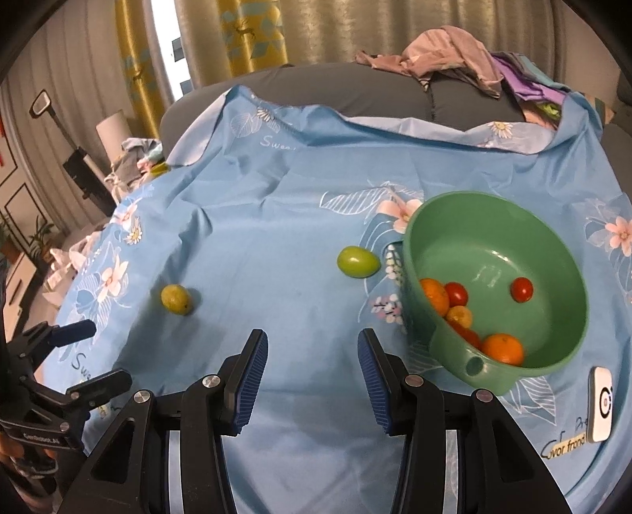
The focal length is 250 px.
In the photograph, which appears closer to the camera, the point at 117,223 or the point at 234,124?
the point at 117,223

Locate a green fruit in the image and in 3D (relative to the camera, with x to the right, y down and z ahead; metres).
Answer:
(358, 262), at (0.044, 0.006, 0.250)

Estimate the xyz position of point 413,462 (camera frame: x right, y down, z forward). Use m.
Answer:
(0.024, 0.050, 0.041)

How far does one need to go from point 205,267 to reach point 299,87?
0.469 meters

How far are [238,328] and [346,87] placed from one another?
0.554 m

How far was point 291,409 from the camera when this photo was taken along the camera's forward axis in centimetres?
15.4

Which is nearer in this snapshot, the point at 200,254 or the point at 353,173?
the point at 200,254

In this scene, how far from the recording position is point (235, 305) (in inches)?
10.19

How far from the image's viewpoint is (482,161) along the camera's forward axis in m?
0.413

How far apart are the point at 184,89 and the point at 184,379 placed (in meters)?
1.234

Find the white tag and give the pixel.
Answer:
[602,402]

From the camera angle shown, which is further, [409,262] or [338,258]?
[338,258]

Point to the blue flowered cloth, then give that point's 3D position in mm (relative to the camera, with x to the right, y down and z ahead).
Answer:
[276,222], at (-55, -49, 339)

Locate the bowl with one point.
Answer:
(554,253)

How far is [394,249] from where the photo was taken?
0.246m

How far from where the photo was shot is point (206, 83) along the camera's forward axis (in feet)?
2.464

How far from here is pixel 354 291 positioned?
0.253 m

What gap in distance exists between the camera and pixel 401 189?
352 millimetres

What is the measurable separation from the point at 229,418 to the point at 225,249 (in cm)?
28.9

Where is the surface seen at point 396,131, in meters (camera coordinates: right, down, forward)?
(0.182, -0.286, 0.482)

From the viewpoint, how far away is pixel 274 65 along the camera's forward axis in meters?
0.775
